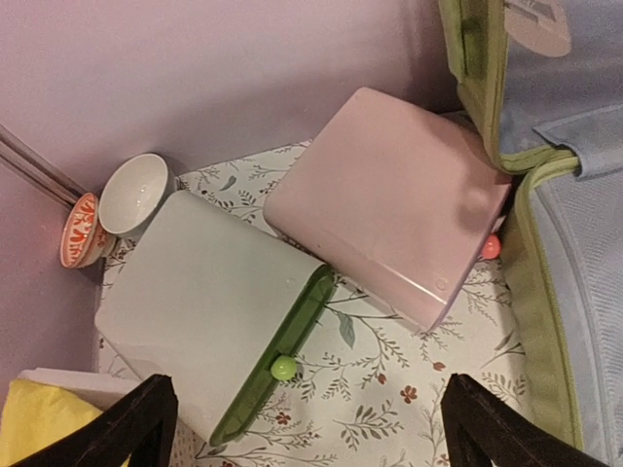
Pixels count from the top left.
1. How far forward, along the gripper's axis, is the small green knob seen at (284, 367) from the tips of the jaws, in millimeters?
134mm or so.
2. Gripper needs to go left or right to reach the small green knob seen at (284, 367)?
Going by the photo, left.
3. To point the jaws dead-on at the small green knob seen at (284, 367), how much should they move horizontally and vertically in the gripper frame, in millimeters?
It's 22mm left and 141mm down in the gripper's frame.
